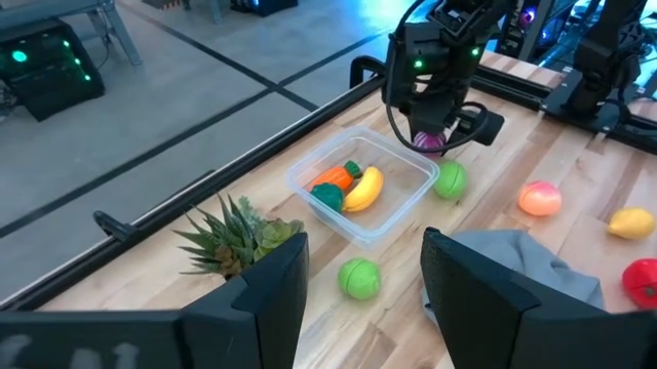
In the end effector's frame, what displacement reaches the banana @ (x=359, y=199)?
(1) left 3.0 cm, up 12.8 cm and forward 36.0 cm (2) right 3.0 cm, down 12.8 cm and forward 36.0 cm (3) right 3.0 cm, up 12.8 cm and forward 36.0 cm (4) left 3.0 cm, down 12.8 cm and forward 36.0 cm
(2)

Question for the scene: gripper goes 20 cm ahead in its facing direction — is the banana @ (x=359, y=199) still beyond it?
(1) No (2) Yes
(2)

